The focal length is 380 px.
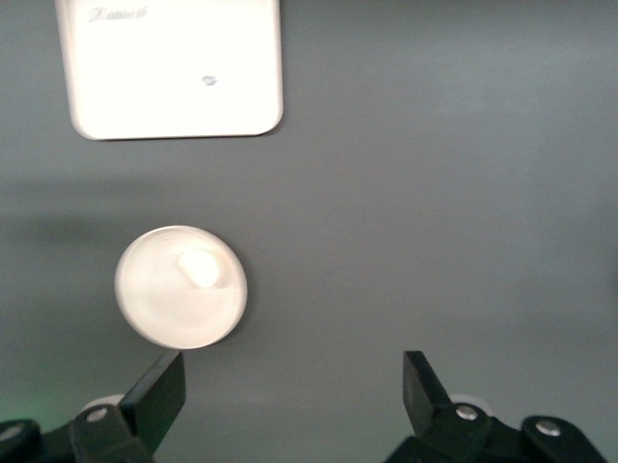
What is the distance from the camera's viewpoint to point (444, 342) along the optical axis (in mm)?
603

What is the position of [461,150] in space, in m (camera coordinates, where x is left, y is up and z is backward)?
(-0.221, 0.122, -0.551)

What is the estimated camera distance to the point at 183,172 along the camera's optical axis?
570 millimetres

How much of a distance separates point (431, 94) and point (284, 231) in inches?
11.68

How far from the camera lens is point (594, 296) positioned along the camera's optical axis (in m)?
0.582

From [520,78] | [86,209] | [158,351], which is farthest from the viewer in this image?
[158,351]

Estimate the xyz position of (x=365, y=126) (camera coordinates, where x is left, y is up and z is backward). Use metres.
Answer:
(-0.079, 0.156, -0.549)

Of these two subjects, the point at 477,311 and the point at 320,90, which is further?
the point at 477,311

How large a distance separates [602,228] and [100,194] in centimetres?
77.4

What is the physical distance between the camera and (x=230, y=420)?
25.20 inches

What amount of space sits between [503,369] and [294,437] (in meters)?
0.370

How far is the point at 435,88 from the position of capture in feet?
1.762

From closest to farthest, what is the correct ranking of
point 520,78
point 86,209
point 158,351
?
point 520,78 → point 86,209 → point 158,351

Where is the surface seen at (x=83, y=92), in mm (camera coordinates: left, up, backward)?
(340, 210, -552)

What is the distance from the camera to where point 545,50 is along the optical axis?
523mm

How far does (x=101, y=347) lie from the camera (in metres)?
0.626

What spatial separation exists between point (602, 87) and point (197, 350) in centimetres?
73.3

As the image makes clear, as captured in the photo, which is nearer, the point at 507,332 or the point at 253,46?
the point at 253,46

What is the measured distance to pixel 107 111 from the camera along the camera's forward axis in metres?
0.555

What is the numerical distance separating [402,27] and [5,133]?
0.615 metres

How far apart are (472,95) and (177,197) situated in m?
0.465

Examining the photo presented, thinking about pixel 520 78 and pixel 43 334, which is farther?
pixel 43 334

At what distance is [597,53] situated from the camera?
0.522 m
